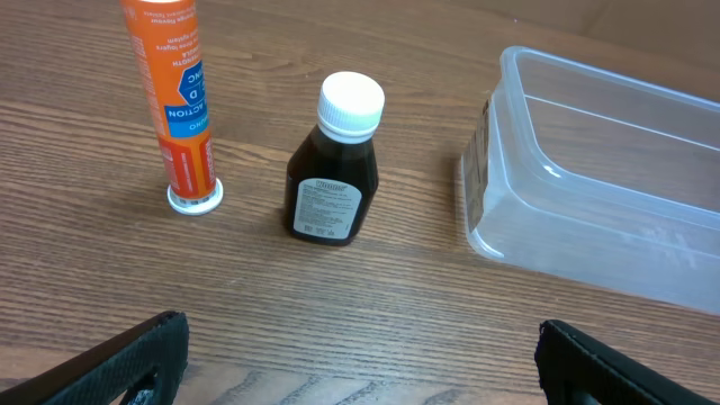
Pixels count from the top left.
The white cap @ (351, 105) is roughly 1.1 inches across.
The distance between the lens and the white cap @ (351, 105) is 6.3 inches.
